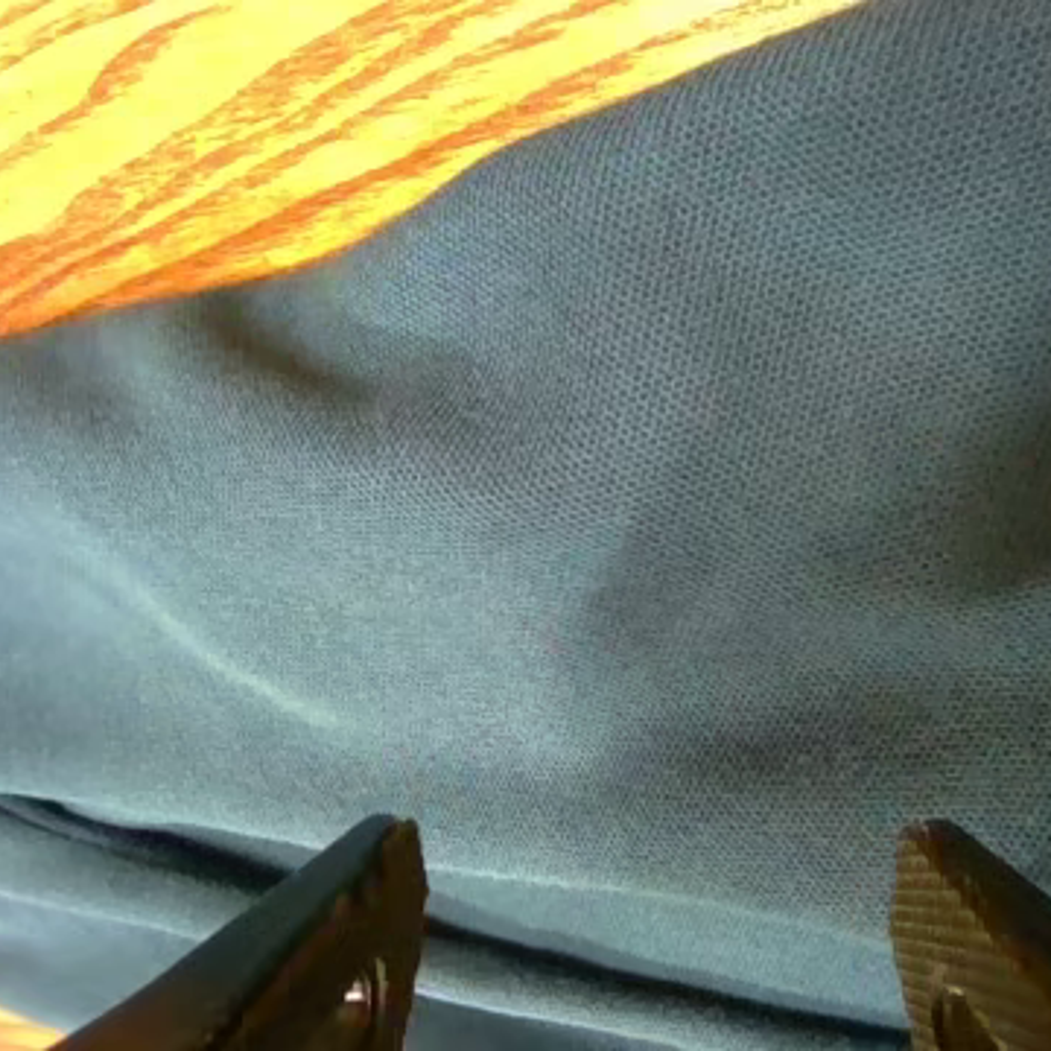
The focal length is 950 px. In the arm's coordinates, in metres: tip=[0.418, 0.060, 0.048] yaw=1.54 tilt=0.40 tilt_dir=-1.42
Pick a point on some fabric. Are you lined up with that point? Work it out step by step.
Fabric: pixel (926, 442)
Where the gripper would land: (797, 596)
Gap right in the image ≈ 0.014 m
Gap up in the image ≈ 0.026 m
Image right, in the arm's axes = (cos(yaw), sin(yaw)) = (cos(1.54), sin(1.54)) = (0.031, 1.000)
Image up, in the arm's axes = (-sin(yaw), cos(yaw)) = (-1.000, 0.031)
Move = gap right × image right + gap up × image up = 0.014 × (0.031, 1.000) + 0.026 × (-1.000, 0.031) = (-0.026, 0.015) m
New position = tip + move = (0.418, 0.060) + (-0.026, 0.015) = (0.392, 0.075) m
Length of the move = √((-0.026)² + 0.015²) = 0.030 m
Lined up (within 0.02 m)? 0.030 ≥ 0.02, so no
